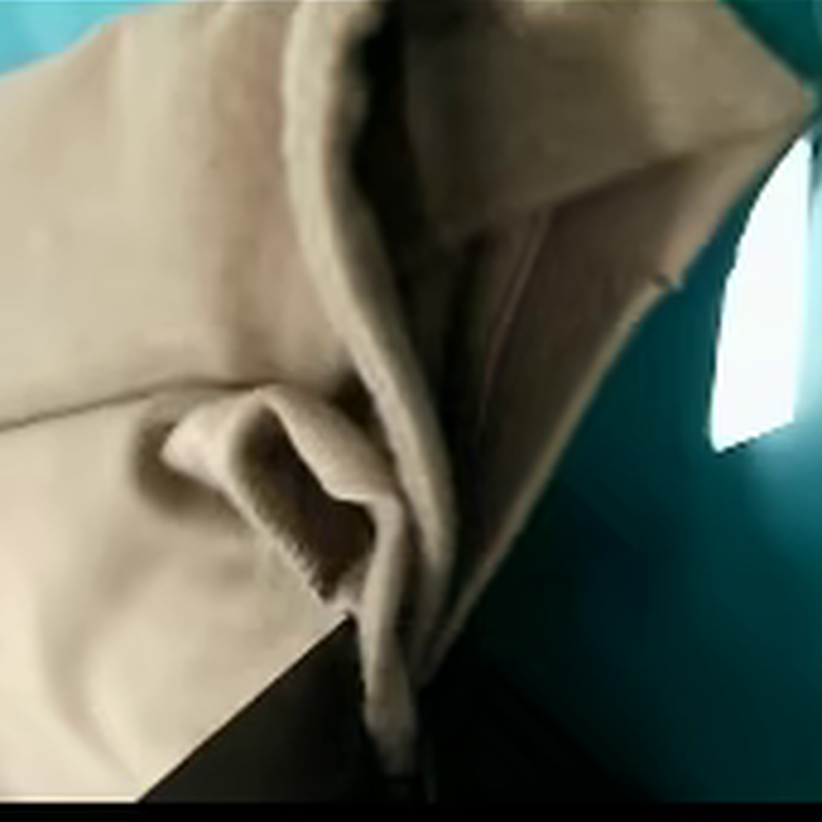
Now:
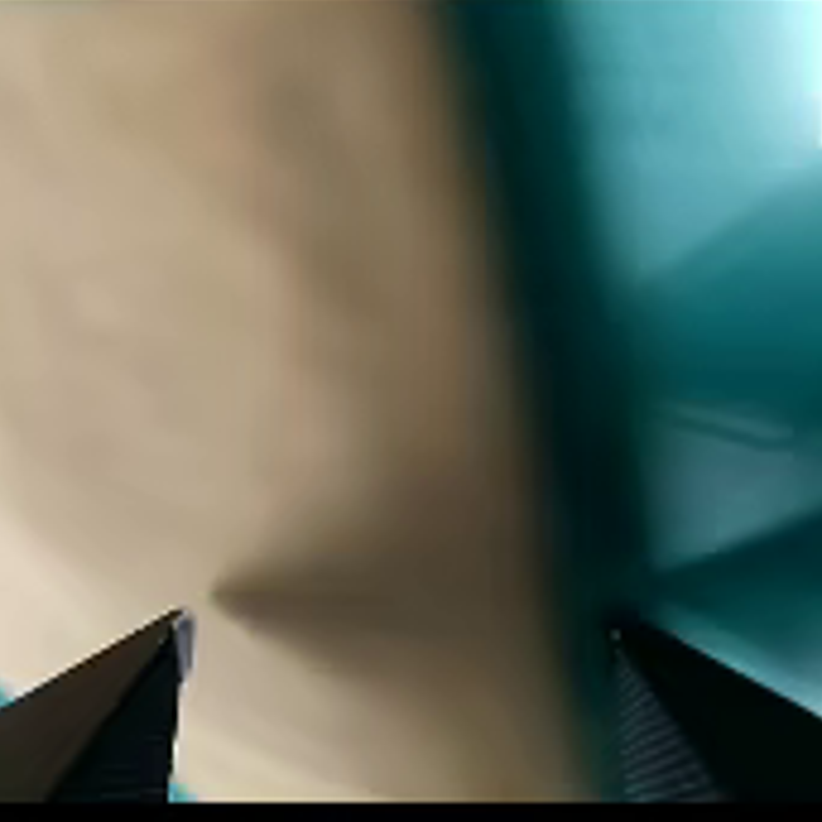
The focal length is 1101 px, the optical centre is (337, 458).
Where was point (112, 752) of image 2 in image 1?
on the gripper
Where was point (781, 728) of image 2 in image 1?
on the gripper
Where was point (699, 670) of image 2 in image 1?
on the gripper
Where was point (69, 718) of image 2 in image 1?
on the gripper
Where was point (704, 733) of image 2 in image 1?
on the gripper
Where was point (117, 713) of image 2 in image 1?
on the gripper
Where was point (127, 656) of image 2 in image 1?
on the gripper
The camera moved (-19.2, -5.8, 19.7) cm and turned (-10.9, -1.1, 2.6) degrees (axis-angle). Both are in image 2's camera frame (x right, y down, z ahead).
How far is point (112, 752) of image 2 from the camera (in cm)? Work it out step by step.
Match in image 1: it moves with the camera, so can't triangulate
Estimated depth: about 15.8 cm
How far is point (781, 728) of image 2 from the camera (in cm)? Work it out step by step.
Match in image 1: it moves with the camera, so can't triangulate
Estimated depth: about 14.3 cm
